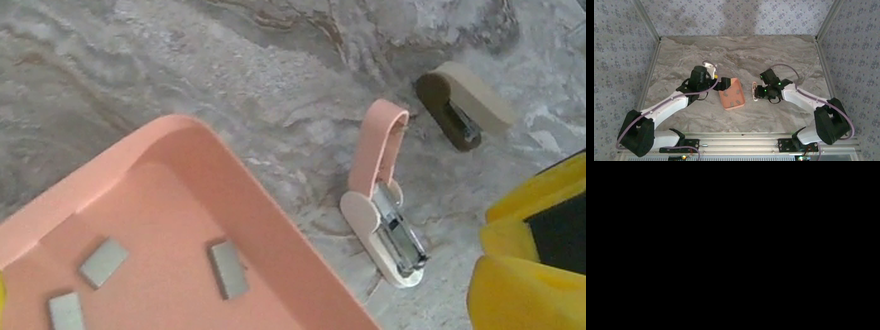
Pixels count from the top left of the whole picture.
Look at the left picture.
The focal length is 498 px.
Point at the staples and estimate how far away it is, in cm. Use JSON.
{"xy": [229, 270], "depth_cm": 24.3}
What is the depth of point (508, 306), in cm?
8.1
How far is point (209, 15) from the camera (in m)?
0.32
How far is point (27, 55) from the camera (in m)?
0.26
